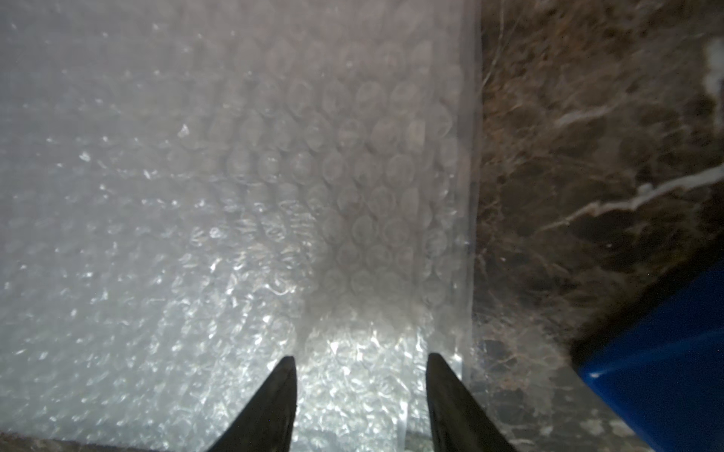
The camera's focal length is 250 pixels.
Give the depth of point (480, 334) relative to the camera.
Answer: 4.3 in.
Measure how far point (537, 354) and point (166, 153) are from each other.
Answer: 6.6 in.
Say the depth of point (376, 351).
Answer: 4.3 in.
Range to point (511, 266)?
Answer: 4.0 in.
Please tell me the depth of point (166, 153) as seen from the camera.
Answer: 3.7 in.
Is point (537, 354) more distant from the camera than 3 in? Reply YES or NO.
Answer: YES.
